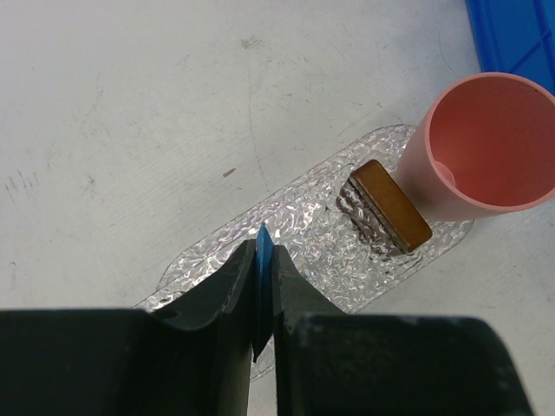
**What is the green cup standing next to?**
The cup is pink, not green; it's next to a brown block.

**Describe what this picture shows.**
A dark gripper is over a pale, scuffed surface with a clear, textured piece of plastic or glass, a brown block, a pink cup and part of something blue in the corner.

**what is distance of the brown block at x=390, y=205 to the camera**
Close to 20.2 cm.

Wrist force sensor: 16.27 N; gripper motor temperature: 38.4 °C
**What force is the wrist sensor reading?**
The wrist force sensor reads 16.27 N.

**please estimate depth for the table at x=131, y=131**
The depth is 31.1 cm.

**Please compute the straight-line distance between the pink cup at x=486, y=147 and the brown block at x=390, y=205.**
Straight line: 9.3 cm.

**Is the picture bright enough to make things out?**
Yes, the scene is lit well enough to see things clearly, though the gripper looks very dark.

**Is the pink cup at x=486, y=147 nearer the camera than the tray at x=295, y=220, or is it the reverse?**
The nearer one is the pink cup.

